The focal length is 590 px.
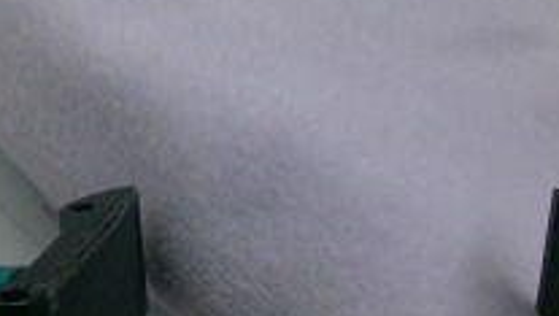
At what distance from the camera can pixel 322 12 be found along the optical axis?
0.466 ft

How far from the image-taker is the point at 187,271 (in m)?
0.089

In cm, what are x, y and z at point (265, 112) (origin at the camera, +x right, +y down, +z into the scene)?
(-0.2, -0.8, 10.2)

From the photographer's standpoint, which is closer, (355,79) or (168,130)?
(168,130)

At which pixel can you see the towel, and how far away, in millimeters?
(363, 117), 114 millimeters

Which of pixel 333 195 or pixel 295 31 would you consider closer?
pixel 333 195

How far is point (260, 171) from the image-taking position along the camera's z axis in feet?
0.308

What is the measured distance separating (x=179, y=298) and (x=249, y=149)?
0.085ft

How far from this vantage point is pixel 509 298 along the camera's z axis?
94 mm

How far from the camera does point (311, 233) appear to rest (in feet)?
0.294

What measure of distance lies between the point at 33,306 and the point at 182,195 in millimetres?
35

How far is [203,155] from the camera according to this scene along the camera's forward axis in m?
0.093

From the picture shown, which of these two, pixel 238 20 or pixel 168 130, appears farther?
pixel 238 20

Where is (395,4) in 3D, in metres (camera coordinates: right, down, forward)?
(0.031, -0.041, 0.160)

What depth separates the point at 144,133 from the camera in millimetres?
95

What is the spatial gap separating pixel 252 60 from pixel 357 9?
4.8 cm

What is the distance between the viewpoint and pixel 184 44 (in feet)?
0.354
